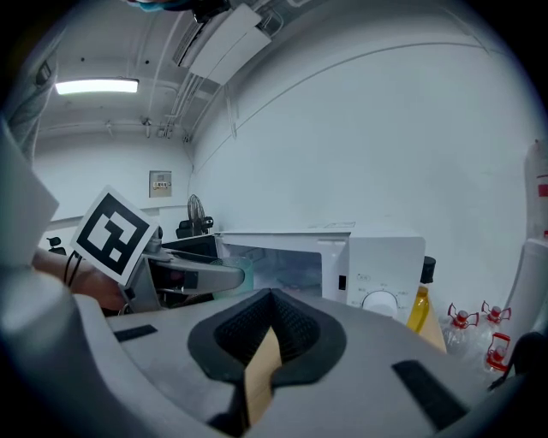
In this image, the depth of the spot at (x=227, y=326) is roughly 6.0 centimetres.
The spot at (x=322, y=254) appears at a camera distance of 17.6 centimetres.
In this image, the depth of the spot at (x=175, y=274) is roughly 10.5 centimetres.
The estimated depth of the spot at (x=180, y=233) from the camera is 200.9 centimetres.
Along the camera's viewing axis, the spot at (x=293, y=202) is 92.4 centimetres out.
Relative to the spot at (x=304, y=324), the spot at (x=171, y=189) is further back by 201.4 centimetres.
